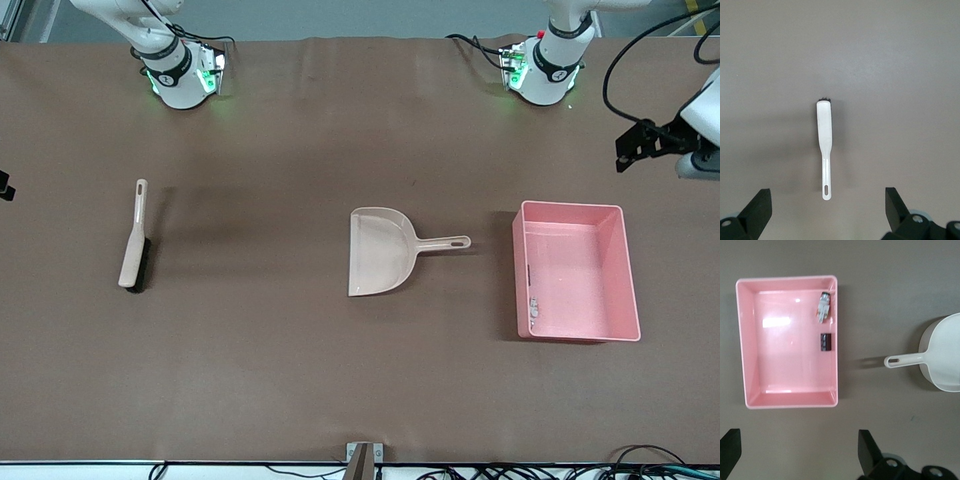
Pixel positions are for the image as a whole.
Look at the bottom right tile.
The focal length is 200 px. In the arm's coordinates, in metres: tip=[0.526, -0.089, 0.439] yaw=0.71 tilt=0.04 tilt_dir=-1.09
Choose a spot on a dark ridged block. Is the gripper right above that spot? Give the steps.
Dark ridged block: at (825, 341)
Where the gripper would land: (810, 368)
Error right in the image ≈ 0.046 m
Error up in the image ≈ 0.078 m
Image right, in the arm's axes = (cos(yaw), sin(yaw)) = (cos(0.71), sin(0.71)) = (0.758, 0.652)
Image up, in the arm's axes = (-sin(yaw), cos(yaw)) = (-0.652, 0.758)
Move = error right · image right + error up · image up = 0.046 · (0.758, 0.652) + 0.078 · (-0.652, 0.758) = (-0.016, 0.089) m
Target = tip + move = (0.526, -0.089) + (-0.016, 0.089) = (0.510, 0.000) m
Distance to move = √((-0.016)² + 0.089²) = 0.090 m
Lined up (within 0.02 m)? 0.090 ≥ 0.02, so no
